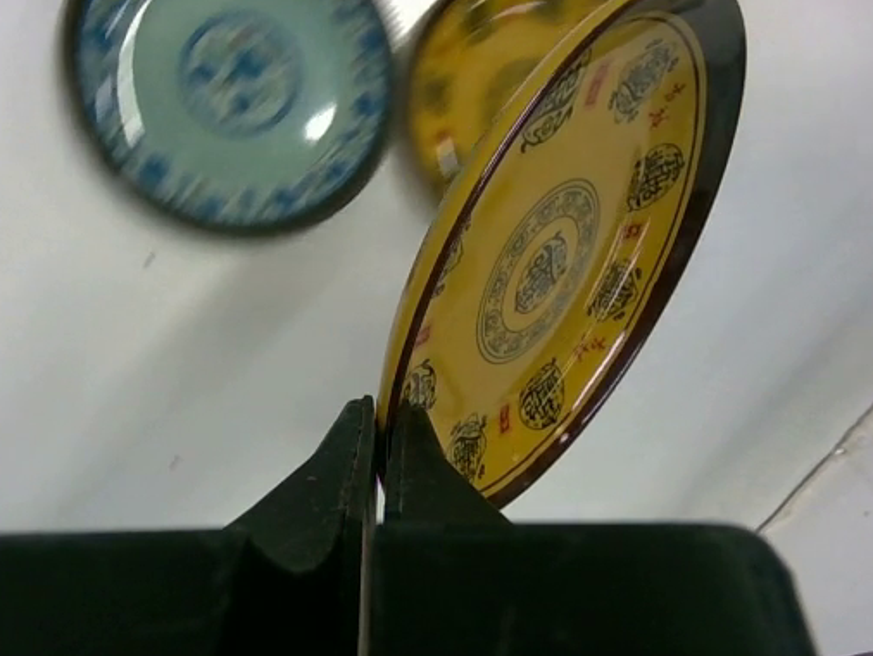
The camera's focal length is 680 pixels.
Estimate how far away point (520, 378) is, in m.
0.215
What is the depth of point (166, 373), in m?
0.339
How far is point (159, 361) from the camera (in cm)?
33.8
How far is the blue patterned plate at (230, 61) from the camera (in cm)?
30.6
